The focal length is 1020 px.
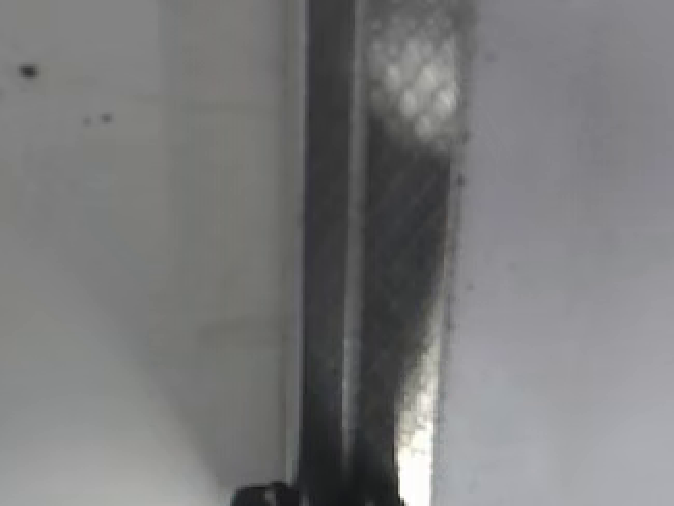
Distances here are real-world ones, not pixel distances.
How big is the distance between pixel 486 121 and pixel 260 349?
0.118 ft

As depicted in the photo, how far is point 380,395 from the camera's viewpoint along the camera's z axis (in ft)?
0.396

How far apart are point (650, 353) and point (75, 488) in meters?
0.071

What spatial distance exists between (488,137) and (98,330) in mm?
49

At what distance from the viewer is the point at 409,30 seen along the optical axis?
4.19 inches

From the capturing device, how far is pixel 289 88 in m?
0.107

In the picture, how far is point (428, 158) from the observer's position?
0.111 metres

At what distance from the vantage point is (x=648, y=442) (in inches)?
5.01

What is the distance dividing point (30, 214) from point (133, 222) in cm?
1.1

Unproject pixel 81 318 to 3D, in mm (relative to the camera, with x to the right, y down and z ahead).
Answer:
(-29, 7, 115)

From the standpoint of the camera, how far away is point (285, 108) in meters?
0.108

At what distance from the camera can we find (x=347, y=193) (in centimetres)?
11.2

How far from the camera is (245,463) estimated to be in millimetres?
123

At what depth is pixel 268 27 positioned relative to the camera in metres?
0.105

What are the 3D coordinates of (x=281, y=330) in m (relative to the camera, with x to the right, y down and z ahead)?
(-0.006, 0.009, 0.117)

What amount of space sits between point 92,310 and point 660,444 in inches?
2.79

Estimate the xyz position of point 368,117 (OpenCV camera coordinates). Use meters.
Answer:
(0.003, -0.014, 0.109)
